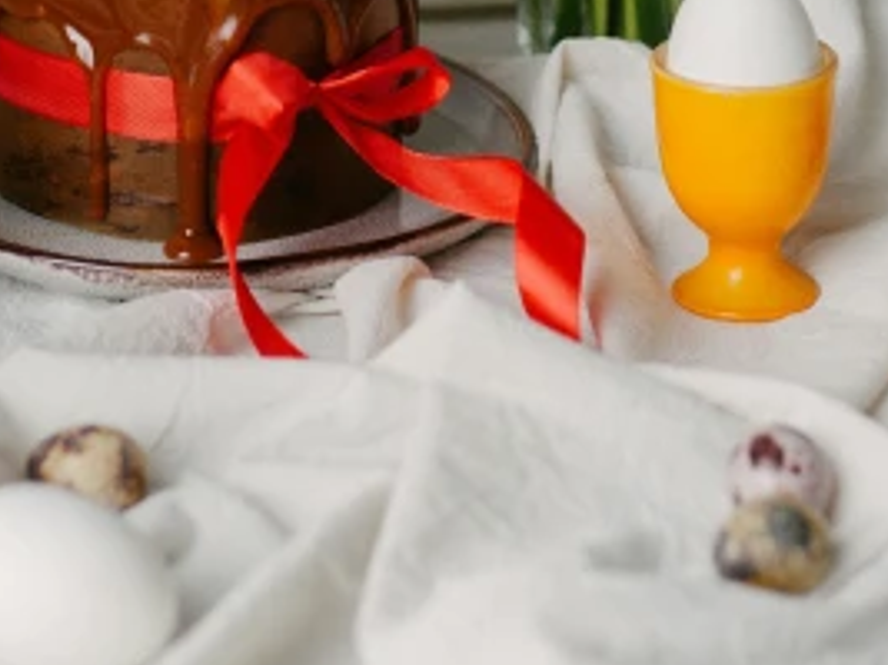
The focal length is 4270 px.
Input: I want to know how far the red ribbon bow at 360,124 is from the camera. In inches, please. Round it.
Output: Around 46 in.
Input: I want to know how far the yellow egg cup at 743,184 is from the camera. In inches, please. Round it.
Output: Around 44 in.
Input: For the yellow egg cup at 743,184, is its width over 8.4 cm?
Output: No.
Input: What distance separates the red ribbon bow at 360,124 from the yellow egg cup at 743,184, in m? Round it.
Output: Around 0.11 m.
